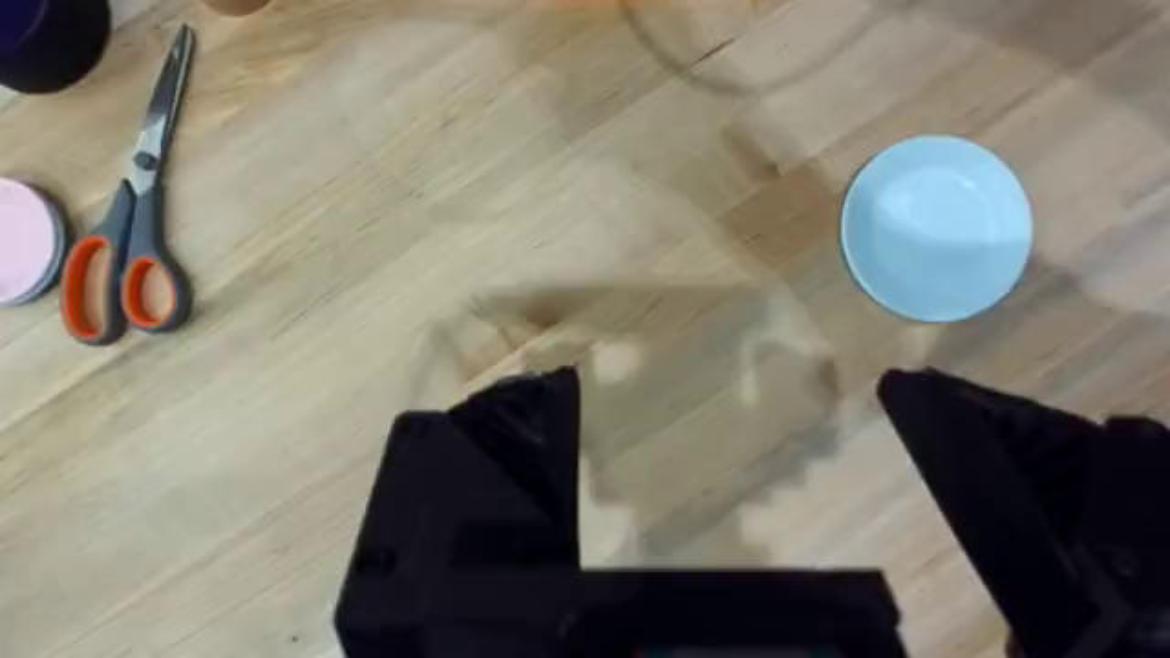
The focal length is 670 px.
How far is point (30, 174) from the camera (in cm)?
43.2
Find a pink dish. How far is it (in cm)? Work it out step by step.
Position in the image: (28, 238)
Endpoints: (34, 187), (34, 300)
Size in the image = 300 - 187 = 113 px
True size: about 7.1 cm
Depth = focal length * true size / size in the image = 670 * 7.1 / 113 = 42.1 cm
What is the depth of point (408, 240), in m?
0.424
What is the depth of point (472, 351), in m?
0.420
